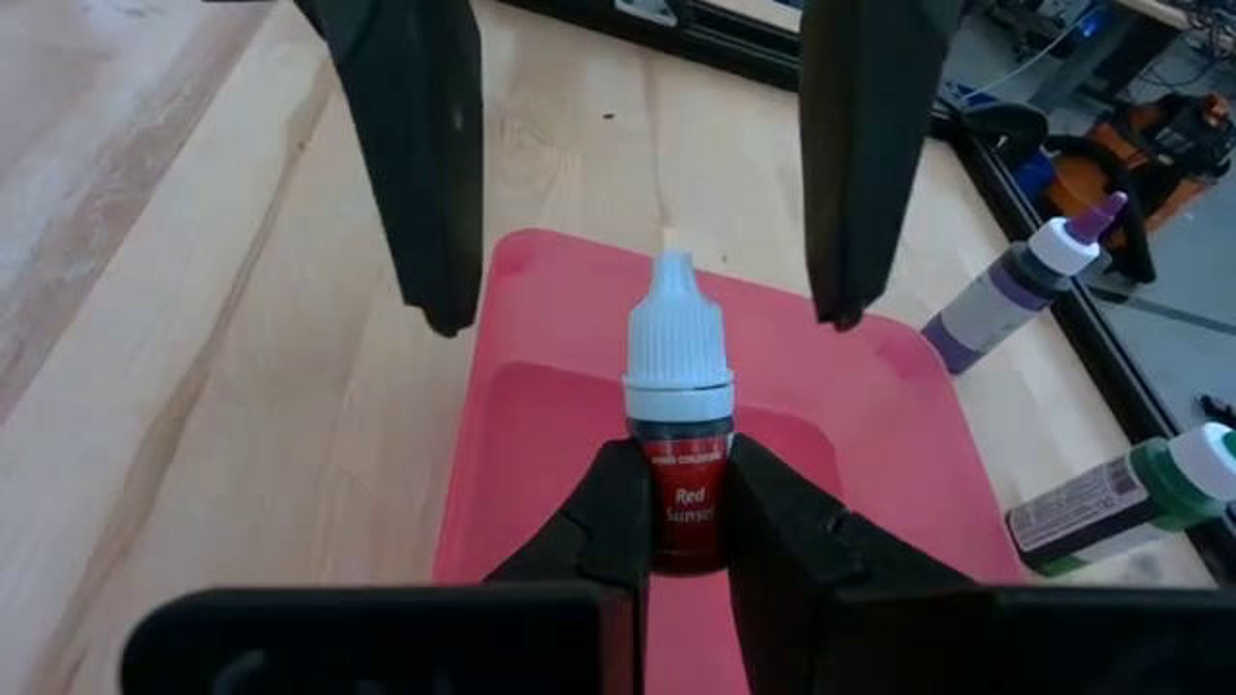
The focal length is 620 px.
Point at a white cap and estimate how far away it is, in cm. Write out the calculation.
Pixel: (680, 377)
Opposite edges: (678, 251), (678, 421)
Size in the image = 421 − 251 = 170 px
Real size ≈ 2.8 cm
Depth = focal length × real size ÷ size in the image = 620 × 2.8 ÷ 170 = 10.2 cm
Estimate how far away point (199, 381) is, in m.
0.219
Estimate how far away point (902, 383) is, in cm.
26.6
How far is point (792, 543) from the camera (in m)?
0.067
